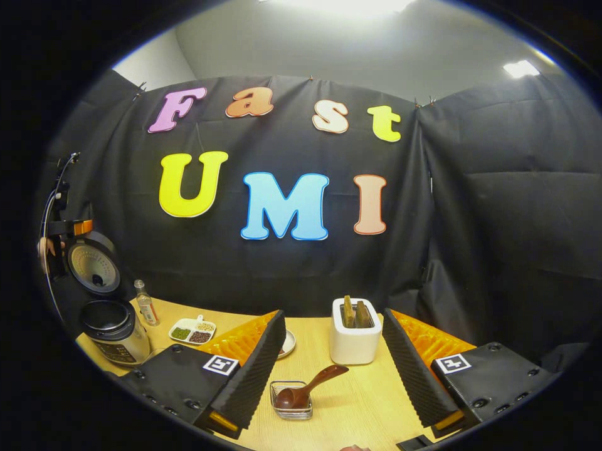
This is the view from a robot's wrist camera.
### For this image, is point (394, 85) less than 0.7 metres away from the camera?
No.

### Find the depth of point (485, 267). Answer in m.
0.526 metres.

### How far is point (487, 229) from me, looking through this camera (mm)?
536 millimetres.

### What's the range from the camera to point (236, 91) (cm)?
77.5 centimetres.

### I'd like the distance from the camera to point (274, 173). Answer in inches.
31.7 inches.

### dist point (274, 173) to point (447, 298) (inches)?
38.4 inches.

